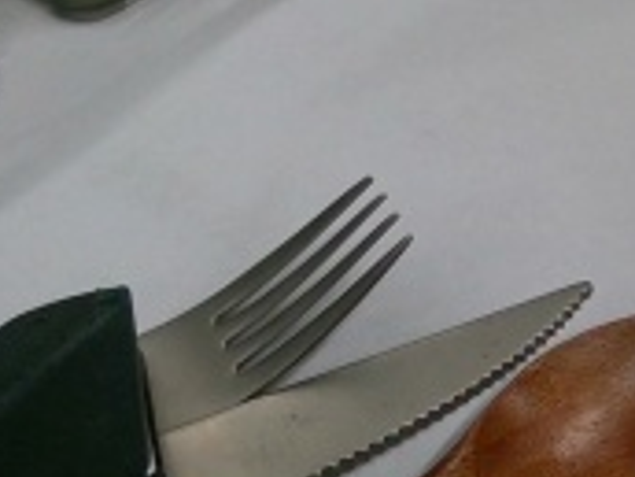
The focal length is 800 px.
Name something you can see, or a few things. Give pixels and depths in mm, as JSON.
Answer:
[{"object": "fork", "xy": [275, 312], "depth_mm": 158}, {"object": "serrated knife", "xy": [385, 415], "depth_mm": 141}]

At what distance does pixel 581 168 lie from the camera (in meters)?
0.183

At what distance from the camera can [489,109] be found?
0.198 m

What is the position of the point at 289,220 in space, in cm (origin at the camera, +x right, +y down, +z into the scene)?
(-0.5, -0.4, 17.5)

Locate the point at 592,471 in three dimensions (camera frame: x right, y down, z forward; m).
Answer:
(0.045, 0.038, 0.124)

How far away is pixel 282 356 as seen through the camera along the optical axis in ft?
0.493

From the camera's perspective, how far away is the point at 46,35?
0.717 feet

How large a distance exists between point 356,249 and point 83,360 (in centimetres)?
9.6

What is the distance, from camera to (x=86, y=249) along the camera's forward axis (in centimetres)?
17.1

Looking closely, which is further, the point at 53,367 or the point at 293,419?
the point at 293,419

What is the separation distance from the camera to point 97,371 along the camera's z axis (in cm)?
7.7

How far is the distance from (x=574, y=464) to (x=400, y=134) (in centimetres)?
9.3

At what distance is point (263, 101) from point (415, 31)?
50 mm

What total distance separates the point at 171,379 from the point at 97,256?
3.5cm

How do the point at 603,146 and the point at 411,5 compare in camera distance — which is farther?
the point at 411,5

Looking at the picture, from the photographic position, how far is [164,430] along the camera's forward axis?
0.141 meters

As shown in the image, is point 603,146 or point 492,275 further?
point 603,146

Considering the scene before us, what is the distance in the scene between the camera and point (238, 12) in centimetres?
22.4
